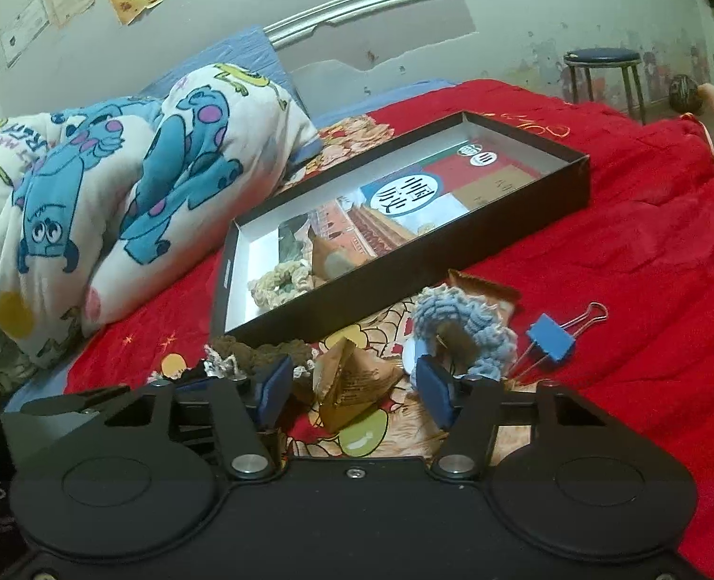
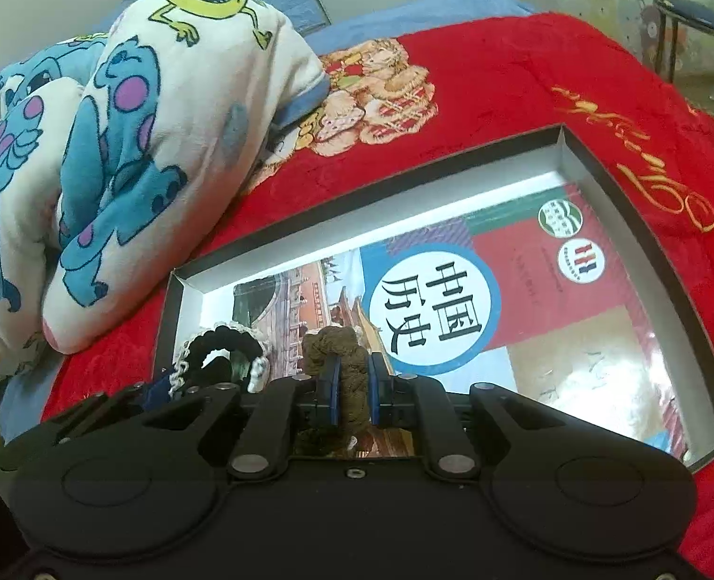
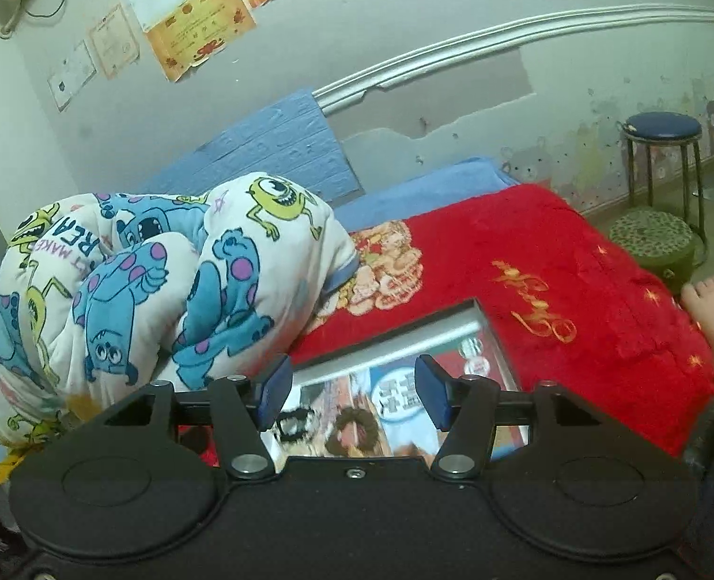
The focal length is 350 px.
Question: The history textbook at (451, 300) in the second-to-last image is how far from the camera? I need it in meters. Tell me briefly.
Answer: Roughly 0.197 m.

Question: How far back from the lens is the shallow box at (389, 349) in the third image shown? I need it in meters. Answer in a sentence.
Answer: It's roughly 0.459 m from the lens.

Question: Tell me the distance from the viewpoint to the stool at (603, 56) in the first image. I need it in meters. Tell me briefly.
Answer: 0.730 m or so.

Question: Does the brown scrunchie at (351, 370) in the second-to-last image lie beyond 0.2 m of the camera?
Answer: no

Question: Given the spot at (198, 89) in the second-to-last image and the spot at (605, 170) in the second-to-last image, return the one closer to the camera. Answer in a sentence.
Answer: The spot at (605, 170) in the second-to-last image is in front.

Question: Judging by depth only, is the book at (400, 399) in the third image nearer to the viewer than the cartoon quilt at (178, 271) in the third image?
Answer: yes

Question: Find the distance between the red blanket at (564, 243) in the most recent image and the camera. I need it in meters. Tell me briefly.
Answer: Approximately 0.491 m.

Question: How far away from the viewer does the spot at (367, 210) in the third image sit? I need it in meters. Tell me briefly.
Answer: About 0.928 m from the camera.

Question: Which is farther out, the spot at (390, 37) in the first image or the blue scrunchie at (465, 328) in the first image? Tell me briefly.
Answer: The spot at (390, 37) in the first image.

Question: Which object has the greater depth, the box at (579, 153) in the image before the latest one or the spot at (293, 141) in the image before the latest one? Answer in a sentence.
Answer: The spot at (293, 141) in the image before the latest one, it's more distant.

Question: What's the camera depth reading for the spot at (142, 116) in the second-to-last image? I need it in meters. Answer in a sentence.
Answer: I'd estimate 0.225 m.

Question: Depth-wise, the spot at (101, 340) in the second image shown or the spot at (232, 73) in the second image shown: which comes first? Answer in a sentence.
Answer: That would be the spot at (232, 73) in the second image shown.

